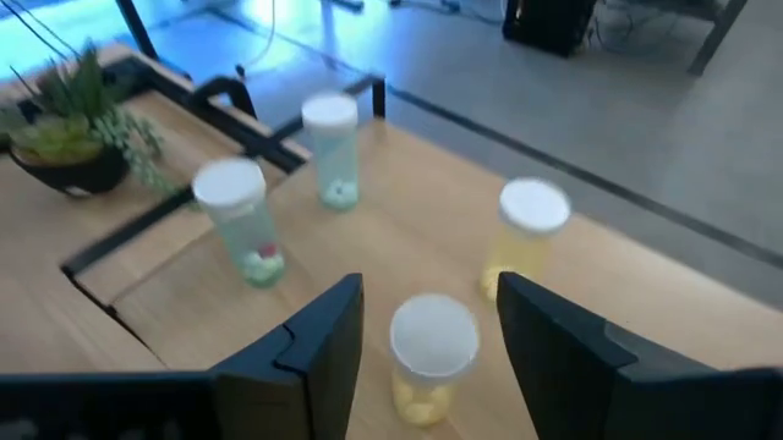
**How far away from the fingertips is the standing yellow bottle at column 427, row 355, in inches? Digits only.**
0.8

